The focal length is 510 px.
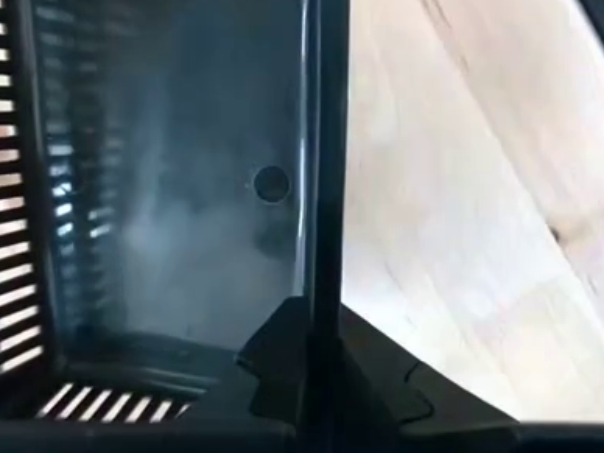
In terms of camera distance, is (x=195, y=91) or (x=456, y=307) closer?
(x=195, y=91)

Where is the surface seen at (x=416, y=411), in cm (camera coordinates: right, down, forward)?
(1.4, 2.2, 6.1)

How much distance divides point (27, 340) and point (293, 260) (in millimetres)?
88

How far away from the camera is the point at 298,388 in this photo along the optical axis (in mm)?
67

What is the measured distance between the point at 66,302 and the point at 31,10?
9.5cm

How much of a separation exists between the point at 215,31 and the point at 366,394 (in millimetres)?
119

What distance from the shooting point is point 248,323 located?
16.3 centimetres

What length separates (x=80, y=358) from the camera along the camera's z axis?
6.57 inches

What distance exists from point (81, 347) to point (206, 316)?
45 millimetres

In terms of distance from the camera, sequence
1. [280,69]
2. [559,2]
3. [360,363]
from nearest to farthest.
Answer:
[360,363], [280,69], [559,2]

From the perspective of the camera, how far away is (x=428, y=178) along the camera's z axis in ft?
0.67

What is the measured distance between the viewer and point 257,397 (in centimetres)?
6.3

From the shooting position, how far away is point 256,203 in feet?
0.51

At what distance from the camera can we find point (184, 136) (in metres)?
0.16

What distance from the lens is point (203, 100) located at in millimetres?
153

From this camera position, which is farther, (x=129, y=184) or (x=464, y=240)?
(x=464, y=240)

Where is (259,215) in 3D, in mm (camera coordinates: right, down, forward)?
(-14, -3, 157)

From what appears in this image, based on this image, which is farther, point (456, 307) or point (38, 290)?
point (456, 307)

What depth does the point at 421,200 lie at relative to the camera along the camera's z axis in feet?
0.68

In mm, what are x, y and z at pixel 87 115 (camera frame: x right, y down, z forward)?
(-69, -35, 158)

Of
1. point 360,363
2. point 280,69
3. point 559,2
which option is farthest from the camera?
point 559,2

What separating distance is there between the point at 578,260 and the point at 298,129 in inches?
5.40

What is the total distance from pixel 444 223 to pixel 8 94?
16.3 cm
